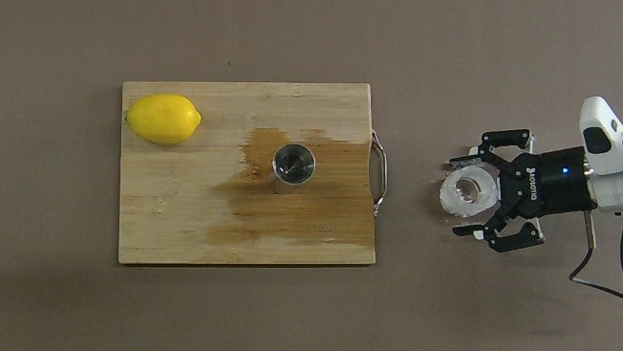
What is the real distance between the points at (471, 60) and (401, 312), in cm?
35.8
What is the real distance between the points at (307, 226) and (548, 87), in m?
0.388
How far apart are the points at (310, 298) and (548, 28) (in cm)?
50.8
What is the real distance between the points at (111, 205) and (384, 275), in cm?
37.5
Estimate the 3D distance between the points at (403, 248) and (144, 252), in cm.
34.3
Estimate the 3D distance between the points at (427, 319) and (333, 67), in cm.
36.0
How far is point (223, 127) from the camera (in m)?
0.874
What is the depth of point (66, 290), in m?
0.860
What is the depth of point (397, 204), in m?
0.883
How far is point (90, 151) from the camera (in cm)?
88.8
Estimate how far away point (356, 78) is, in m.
0.898
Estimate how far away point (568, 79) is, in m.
0.902
